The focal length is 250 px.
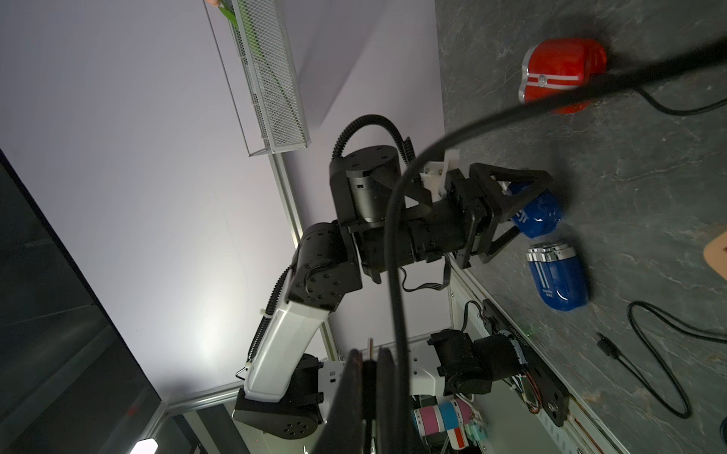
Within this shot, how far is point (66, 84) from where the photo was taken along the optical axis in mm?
514

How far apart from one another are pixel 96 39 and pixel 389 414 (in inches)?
30.70

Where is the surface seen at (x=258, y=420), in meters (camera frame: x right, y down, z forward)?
(-0.133, 0.231, 0.316)

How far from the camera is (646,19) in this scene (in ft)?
0.581

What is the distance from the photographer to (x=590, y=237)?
10.09 inches

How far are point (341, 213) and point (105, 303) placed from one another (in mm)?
838

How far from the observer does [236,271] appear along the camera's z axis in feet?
2.234

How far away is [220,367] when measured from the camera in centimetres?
77.9

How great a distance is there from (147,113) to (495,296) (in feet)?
2.622

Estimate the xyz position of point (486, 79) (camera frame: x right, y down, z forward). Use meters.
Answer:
(0.177, -0.192, 0.371)

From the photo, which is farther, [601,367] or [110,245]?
[110,245]

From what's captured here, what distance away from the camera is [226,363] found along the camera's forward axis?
0.776m

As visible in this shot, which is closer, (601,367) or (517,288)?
(601,367)

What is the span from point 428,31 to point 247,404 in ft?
2.259

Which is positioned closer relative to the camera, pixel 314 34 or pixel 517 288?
pixel 517 288

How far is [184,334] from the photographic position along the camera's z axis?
73.0 cm

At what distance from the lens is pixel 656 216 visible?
19.6cm
